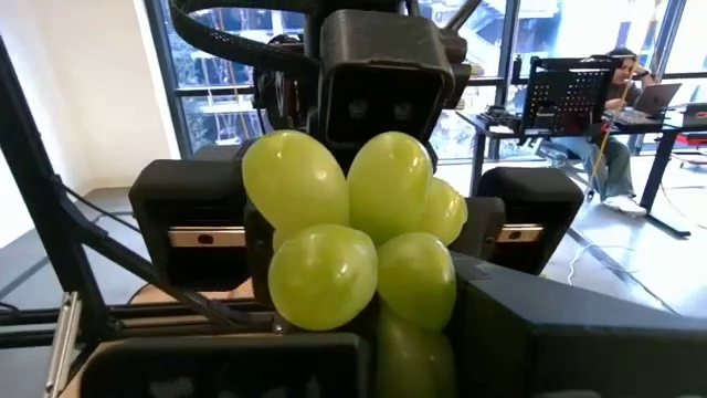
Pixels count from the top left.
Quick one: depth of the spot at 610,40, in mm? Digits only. 3562
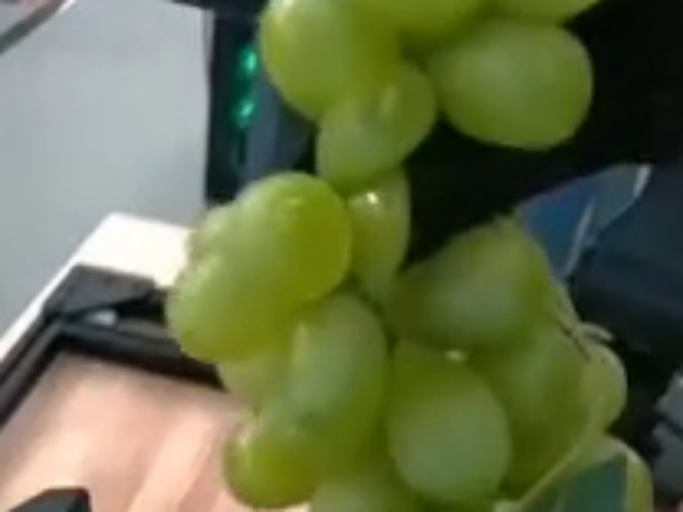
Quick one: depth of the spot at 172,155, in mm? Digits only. 2772
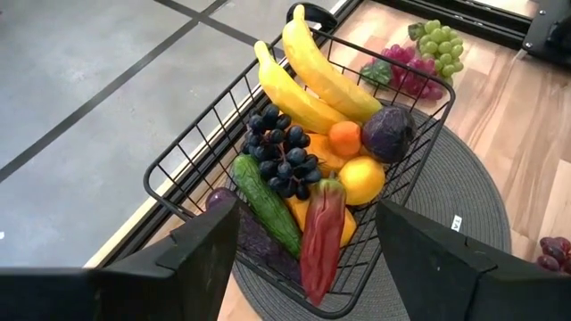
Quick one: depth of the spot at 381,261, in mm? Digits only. 343
